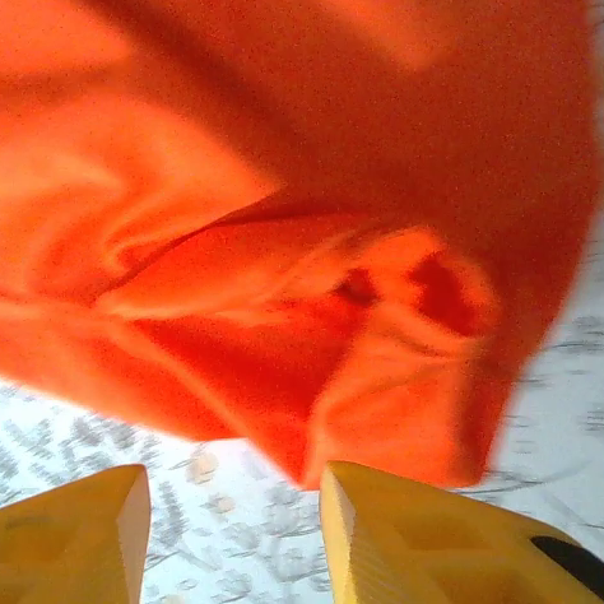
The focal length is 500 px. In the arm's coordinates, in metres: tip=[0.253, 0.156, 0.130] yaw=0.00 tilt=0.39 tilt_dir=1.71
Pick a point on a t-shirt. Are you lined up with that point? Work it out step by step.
T-shirt: at (201, 184)
Where the gripper would land: (246, 377)
Offset right in the image ≈ -0.015 m
Offset up in the image ≈ 0.073 m
Image right, in the arm's axes = (cos(yaw), sin(yaw)) = (cos(0.00), sin(0.00)) = (1.000, 0.000)
Image up, in the arm's axes = (-sin(yaw), cos(yaw)) = (0.000, 1.000)
Move = offset right * image right + offset up * image up = -0.015 * (1.000, 0.000) + 0.073 * (0.000, 1.000) = (-0.015, 0.073) m
New position = tip + move = (0.253, 0.156) + (-0.015, 0.073) = (0.238, 0.229) m
Distance to move = sqrt((-0.015)^2 + 0.073^2) = 0.075 m
Lined up (within 0.02 m)? 0.075 >= 0.02, so no
